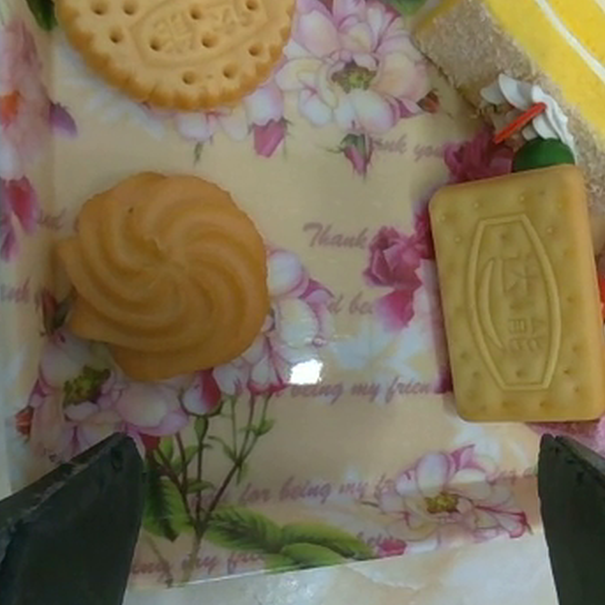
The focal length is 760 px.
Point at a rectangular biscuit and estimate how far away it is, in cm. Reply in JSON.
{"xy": [521, 295], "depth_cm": 17.0}
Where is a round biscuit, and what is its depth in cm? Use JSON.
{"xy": [170, 4], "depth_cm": 14.7}
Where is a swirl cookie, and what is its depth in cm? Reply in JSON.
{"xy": [164, 272], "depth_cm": 14.5}
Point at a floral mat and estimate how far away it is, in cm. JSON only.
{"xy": [355, 454], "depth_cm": 17.9}
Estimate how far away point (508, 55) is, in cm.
16.1
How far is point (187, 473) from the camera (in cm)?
16.3
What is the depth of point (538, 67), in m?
0.161
